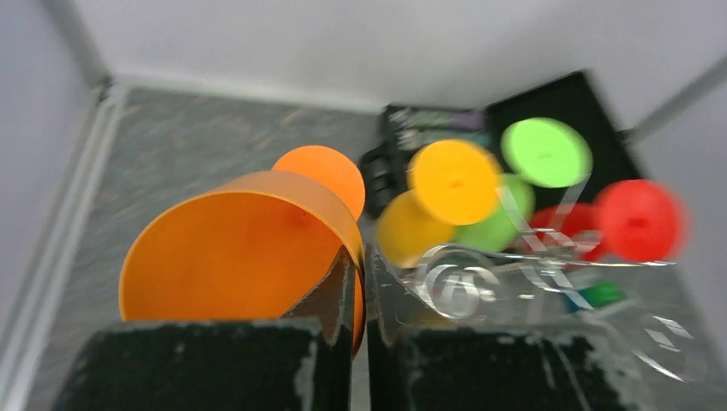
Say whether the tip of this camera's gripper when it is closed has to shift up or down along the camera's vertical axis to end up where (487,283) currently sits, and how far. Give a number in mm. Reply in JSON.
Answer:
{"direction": "down", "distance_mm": 36}

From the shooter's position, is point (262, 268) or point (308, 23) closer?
point (262, 268)

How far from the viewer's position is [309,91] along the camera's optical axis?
74.5 cm

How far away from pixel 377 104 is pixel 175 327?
777 millimetres

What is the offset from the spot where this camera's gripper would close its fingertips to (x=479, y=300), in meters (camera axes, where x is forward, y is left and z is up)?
(0.110, -0.079, -0.047)

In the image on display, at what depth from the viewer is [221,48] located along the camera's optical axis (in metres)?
0.648

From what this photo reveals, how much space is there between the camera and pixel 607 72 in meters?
0.751

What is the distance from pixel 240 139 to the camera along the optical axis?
66.9 centimetres

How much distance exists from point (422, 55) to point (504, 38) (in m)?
0.150

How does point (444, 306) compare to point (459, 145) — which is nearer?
point (444, 306)

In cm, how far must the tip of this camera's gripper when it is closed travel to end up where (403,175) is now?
50.4

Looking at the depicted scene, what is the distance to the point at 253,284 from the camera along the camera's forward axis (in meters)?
0.169

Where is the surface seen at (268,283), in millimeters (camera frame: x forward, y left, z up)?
(171, 46, -36)

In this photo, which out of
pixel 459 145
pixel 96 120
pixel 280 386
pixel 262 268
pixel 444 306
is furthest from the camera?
pixel 96 120

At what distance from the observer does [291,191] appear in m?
0.134

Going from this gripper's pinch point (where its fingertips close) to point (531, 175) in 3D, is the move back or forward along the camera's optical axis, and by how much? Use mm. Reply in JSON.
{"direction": "forward", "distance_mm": 171}

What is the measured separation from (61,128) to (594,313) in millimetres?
941

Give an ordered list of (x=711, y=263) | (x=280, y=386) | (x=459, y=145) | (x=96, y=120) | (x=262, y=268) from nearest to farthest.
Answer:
(x=280, y=386) < (x=262, y=268) < (x=459, y=145) < (x=96, y=120) < (x=711, y=263)

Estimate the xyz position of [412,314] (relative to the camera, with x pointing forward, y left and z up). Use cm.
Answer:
(8.1, -0.9, -2.4)

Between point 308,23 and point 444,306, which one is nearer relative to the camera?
point 444,306

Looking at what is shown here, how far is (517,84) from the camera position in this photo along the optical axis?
77.0cm

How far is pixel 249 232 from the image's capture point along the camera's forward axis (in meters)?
0.171

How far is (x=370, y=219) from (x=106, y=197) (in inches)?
16.46

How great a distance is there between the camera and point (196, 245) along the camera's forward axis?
0.502 feet

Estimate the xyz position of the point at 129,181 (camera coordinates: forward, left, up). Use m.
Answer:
(0.585, 0.382, 0.040)

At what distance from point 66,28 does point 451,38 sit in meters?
0.633

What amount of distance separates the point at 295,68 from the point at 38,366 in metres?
0.584
